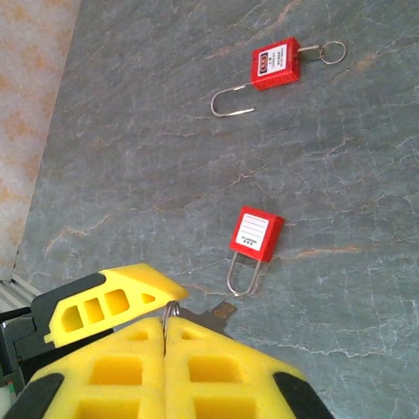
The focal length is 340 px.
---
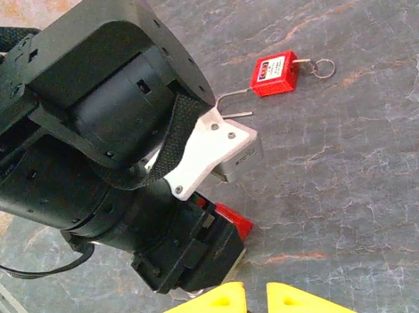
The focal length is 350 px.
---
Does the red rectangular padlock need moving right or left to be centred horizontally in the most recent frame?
left
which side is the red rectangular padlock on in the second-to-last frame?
right
